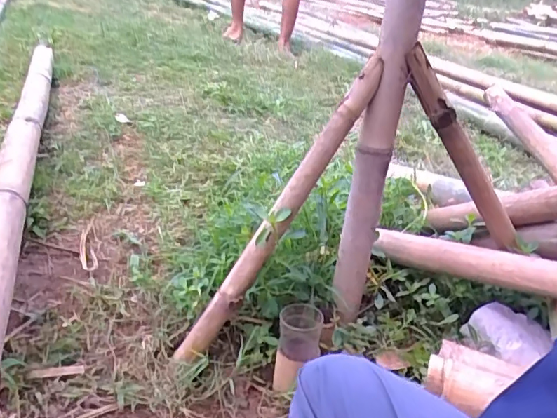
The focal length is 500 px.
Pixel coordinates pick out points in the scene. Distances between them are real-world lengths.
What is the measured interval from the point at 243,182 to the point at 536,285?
2.196 ft

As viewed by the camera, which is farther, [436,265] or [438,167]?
[438,167]

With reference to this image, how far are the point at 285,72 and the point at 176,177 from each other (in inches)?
38.50

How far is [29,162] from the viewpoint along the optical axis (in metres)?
1.12

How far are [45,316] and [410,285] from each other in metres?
0.65

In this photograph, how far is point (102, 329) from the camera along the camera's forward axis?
0.84 meters

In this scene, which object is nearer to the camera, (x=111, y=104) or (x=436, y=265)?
(x=436, y=265)

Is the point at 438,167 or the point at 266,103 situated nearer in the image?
the point at 438,167

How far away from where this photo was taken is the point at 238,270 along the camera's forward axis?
0.78 meters

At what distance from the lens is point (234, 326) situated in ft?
2.97

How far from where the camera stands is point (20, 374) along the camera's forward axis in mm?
744

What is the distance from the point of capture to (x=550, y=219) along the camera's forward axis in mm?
864

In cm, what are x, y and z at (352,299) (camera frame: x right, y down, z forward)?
(13.1, 16.1, 89.2)

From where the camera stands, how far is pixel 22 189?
93.8cm

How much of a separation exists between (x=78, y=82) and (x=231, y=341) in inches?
53.38

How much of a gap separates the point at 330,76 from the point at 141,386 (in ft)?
5.09

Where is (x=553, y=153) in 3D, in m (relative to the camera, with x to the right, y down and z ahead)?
(0.550, -0.110, 1.008)

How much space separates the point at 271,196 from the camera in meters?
1.16

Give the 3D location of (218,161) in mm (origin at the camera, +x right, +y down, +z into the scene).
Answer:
(-154, -122, 1296)

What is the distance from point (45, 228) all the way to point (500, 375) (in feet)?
2.83

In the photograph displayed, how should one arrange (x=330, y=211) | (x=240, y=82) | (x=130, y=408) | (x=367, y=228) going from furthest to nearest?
(x=240, y=82) → (x=330, y=211) → (x=367, y=228) → (x=130, y=408)

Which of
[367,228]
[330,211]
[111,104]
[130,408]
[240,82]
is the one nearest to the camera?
[130,408]

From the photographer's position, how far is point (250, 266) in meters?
0.78
